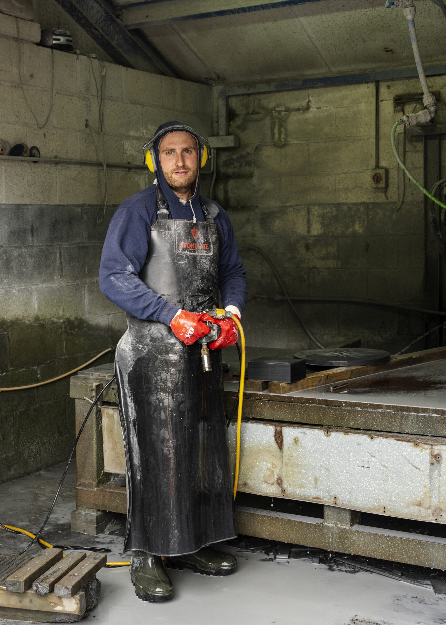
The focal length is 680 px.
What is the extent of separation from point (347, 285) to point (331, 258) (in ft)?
0.72

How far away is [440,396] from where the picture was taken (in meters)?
2.33

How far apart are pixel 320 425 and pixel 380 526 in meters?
0.59

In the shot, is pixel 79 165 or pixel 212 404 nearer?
pixel 212 404

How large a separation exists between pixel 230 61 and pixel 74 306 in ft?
6.58

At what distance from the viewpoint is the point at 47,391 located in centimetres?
371

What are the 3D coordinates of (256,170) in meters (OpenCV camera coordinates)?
(0.24, -1.02, 4.88)

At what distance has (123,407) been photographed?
2.32 meters

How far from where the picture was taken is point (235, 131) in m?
4.95

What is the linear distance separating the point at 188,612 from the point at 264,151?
3.42 metres

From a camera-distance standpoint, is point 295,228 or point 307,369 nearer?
point 307,369

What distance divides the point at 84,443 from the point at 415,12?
8.83ft

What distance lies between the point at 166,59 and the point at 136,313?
2.96 m

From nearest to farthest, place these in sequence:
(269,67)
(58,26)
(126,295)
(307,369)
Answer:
(126,295), (307,369), (58,26), (269,67)

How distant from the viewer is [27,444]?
3.61 meters

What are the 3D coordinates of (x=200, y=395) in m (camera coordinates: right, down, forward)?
(-0.07, 0.28, 2.29)

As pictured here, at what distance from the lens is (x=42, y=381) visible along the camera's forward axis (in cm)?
368

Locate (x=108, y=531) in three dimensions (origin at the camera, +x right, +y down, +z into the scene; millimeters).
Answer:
(-469, 897, 2805)

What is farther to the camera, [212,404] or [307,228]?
[307,228]

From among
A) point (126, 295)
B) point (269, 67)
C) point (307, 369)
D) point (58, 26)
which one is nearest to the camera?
point (126, 295)

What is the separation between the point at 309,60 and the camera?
440cm

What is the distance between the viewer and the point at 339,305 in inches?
183

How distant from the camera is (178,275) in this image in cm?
224
